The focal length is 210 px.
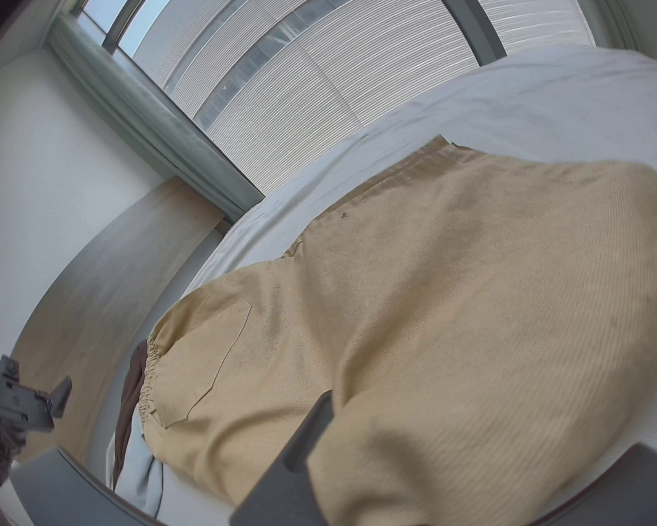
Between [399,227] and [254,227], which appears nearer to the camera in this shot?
[399,227]

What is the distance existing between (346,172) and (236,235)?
0.63 m

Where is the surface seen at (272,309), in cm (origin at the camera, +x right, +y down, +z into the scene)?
(-5.3, 4.3, 19.3)

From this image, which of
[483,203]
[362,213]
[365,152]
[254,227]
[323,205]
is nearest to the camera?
[483,203]

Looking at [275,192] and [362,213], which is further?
[275,192]

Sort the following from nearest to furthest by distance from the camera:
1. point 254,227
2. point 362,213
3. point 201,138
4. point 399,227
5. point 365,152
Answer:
point 399,227 < point 362,213 < point 365,152 < point 254,227 < point 201,138

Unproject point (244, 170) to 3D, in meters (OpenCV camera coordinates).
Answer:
(-0.482, -0.530, 1.131)

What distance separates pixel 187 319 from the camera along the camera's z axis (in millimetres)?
283

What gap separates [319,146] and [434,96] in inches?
25.14

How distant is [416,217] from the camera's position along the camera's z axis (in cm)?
16.8

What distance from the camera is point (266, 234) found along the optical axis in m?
0.44

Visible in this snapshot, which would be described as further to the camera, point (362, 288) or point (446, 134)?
point (446, 134)

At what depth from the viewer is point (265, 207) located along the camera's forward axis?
0.83 metres

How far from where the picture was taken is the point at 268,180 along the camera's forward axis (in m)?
1.14

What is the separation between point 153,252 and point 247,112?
2.680ft

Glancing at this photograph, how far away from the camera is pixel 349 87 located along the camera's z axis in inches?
32.43

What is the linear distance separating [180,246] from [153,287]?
25.0 cm

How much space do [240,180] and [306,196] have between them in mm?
853

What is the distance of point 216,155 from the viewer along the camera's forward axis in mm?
994

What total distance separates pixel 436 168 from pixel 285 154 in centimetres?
102.2

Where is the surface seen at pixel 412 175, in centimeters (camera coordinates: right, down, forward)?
(9.5, -10.2, 22.5)

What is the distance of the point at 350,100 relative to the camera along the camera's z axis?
2.814 ft

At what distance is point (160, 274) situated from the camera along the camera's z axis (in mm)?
784
